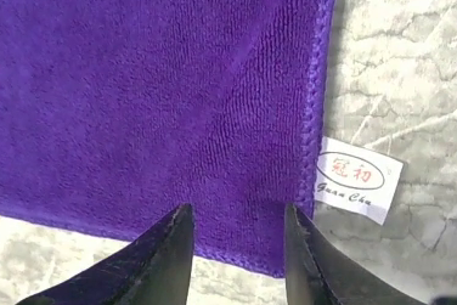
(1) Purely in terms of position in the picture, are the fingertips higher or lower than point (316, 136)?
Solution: Lower
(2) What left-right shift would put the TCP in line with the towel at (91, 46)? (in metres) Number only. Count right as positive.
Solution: -0.06
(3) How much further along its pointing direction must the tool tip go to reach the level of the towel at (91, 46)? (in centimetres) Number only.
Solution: 7
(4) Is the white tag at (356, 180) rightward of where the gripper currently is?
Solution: Yes
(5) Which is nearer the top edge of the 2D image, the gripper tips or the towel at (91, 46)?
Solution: The towel at (91, 46)
